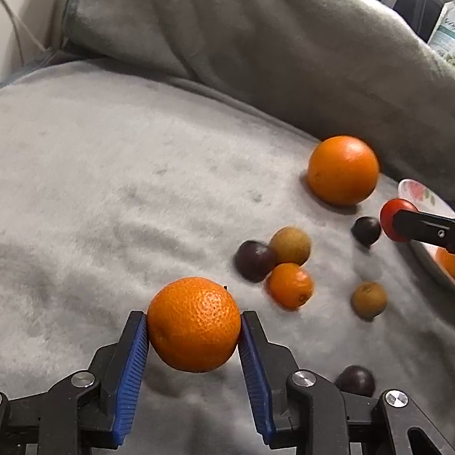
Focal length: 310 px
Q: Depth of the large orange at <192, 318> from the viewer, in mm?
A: 104 mm
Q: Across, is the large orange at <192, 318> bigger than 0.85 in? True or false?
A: true
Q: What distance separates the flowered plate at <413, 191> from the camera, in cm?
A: 31.7 cm
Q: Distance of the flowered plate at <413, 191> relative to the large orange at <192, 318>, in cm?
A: 35.7 cm
